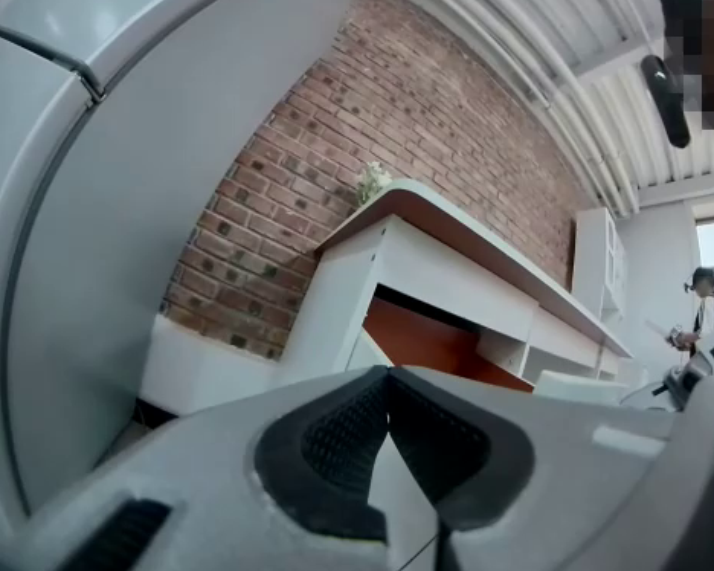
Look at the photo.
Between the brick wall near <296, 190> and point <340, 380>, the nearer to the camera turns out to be point <340, 380>.
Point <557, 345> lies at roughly 0.391 metres from the camera.
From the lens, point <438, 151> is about 0.916 metres away.
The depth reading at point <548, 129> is 1.341 metres.
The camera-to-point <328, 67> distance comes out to 0.715 metres.
